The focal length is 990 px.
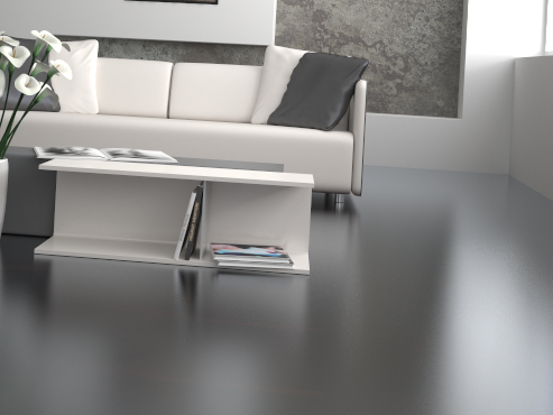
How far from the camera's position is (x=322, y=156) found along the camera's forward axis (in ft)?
17.3

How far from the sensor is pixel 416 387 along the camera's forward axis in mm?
2360

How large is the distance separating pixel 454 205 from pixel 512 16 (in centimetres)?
245

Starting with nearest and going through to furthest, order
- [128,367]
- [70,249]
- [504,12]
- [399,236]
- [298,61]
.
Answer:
[128,367] < [70,249] < [399,236] < [298,61] < [504,12]

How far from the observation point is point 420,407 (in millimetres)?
2227

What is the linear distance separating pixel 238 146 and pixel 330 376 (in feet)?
9.77

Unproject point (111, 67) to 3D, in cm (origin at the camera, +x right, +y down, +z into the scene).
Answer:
(-99, -83, 585)

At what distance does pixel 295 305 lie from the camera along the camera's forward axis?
3.04 metres

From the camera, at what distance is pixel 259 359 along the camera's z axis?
2.47 meters

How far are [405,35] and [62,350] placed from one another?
583 centimetres

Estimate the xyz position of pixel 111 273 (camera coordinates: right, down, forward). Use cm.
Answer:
(-54, 22, 328)

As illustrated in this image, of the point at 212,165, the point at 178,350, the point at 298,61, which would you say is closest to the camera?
the point at 178,350

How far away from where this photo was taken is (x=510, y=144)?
754cm

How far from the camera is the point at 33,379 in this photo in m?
2.18

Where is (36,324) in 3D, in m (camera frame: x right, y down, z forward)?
(-0.63, 0.31, 2.61)

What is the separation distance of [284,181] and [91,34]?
181 inches

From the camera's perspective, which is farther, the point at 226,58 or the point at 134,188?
the point at 226,58

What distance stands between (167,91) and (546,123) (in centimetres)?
238

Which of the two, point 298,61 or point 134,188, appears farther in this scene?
point 298,61

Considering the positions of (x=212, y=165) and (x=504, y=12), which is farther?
(x=504, y=12)

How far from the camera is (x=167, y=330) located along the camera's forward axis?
8.72 ft

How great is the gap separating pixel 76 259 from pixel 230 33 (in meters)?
4.40

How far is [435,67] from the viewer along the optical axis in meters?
7.80
